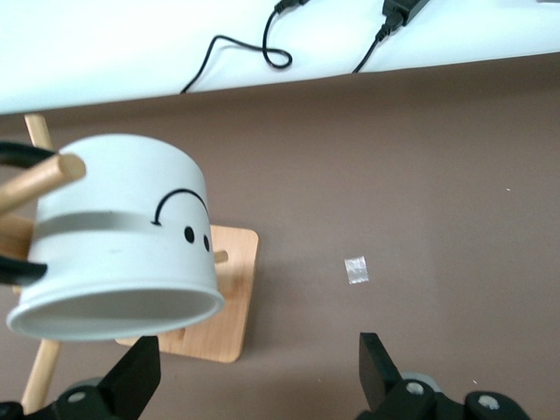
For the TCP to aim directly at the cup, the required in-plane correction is 52 mm to the left and 47 mm up.
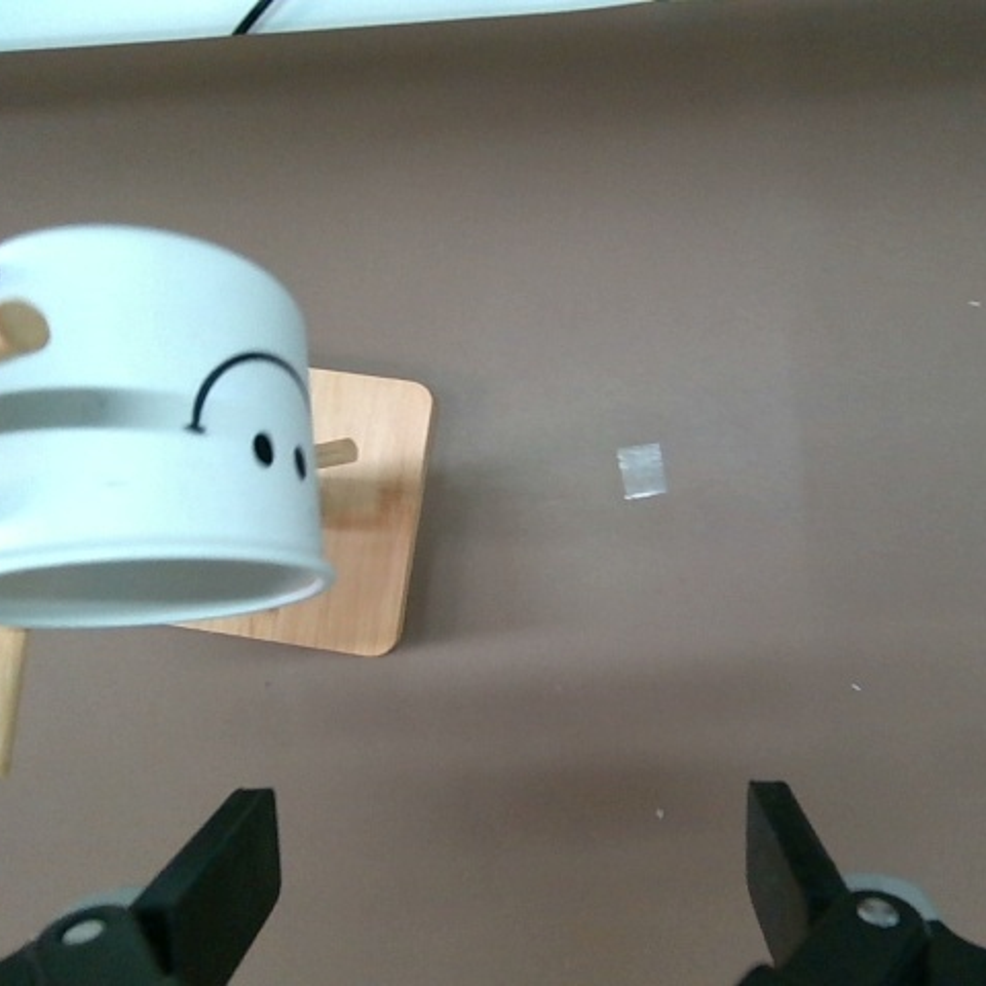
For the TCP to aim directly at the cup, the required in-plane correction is 84 mm to the left and 76 mm up.
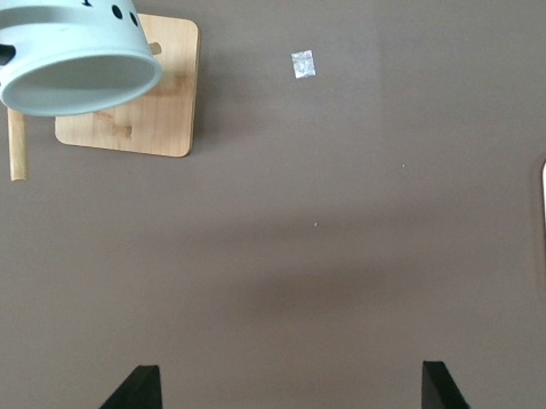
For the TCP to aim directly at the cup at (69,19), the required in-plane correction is 125 mm to the left and 155 mm up.
